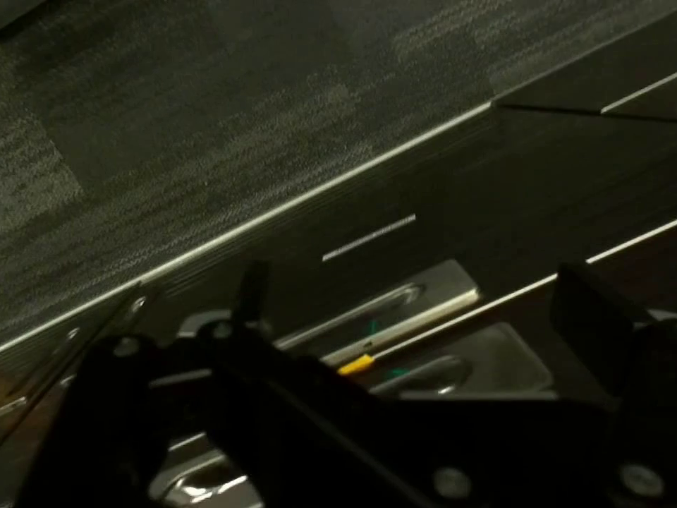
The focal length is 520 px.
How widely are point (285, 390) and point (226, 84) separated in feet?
3.013

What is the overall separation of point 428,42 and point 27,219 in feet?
2.658

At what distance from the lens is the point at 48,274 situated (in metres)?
0.988

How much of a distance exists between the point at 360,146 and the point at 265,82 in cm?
20.5

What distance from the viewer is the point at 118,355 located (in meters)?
0.100

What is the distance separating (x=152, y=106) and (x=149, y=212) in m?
0.195

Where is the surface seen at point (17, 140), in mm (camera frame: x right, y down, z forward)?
(-584, -208, 926)

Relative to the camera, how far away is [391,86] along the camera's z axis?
0.942m

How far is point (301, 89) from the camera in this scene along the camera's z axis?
0.935 m

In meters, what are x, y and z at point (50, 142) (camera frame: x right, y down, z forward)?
(-0.526, -0.204, 0.930)

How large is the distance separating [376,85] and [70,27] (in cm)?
54.3

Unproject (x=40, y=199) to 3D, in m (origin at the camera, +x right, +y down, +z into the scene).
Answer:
(-0.559, -0.103, 0.954)

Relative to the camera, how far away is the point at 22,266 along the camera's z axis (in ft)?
3.222

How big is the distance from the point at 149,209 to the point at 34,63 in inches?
12.52

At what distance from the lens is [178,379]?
4.27 inches

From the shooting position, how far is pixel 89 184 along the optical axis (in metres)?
0.951

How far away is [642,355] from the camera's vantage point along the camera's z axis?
103 mm

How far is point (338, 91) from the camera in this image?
940 millimetres
